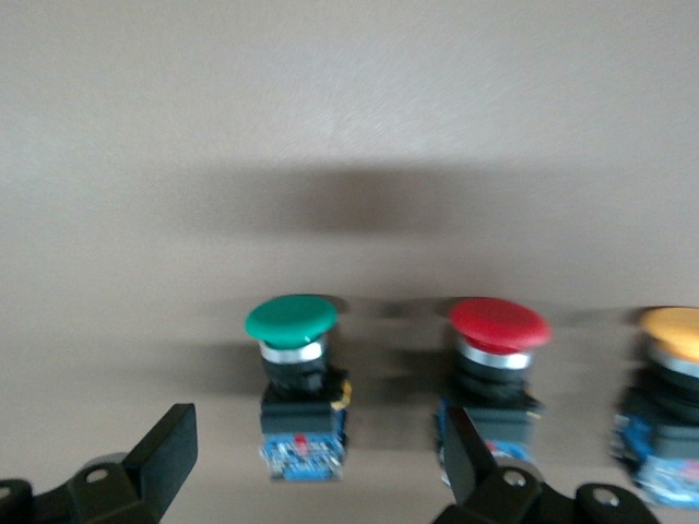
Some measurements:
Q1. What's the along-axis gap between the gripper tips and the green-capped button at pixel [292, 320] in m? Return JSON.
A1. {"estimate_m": 0.017}

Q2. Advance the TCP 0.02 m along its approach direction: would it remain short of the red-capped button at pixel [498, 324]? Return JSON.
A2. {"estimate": false}

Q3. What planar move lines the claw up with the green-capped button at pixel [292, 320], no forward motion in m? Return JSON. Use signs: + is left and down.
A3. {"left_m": 0.014, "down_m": -0.034}

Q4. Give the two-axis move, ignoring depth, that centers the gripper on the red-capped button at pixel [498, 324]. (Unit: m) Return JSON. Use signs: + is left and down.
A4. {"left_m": -0.070, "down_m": -0.034}

